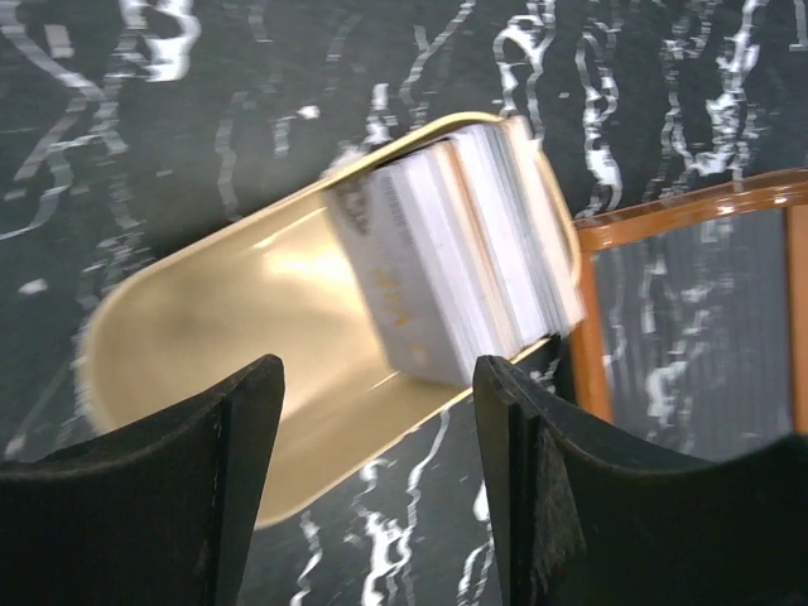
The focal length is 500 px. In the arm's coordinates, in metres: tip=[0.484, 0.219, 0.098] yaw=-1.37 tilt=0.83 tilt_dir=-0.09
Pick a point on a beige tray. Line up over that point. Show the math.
Beige tray: at (261, 287)
Spot straight below the gripper: (329, 330)
Error right in the image: about -0.029 m
Error up in the image: about 0.019 m
Image right, in the arm's axes = (cos(yaw), sin(yaw)) = (cos(-1.37), sin(-1.37)) = (0.199, -0.980)
Image up, in the arm's axes = (-sin(yaw), cos(yaw)) = (0.980, 0.199)
Move = error right * image right + error up * image up = -0.029 * (0.199, -0.980) + 0.019 * (0.980, 0.199) = (0.013, 0.032) m
Goal = tip + move = (0.484, 0.219) + (0.013, 0.032) = (0.497, 0.251) m
Distance to move = sqrt(0.013^2 + 0.032^2) = 0.035 m
Already lined up (within 0.02 m)? 0.035 >= 0.02, so no
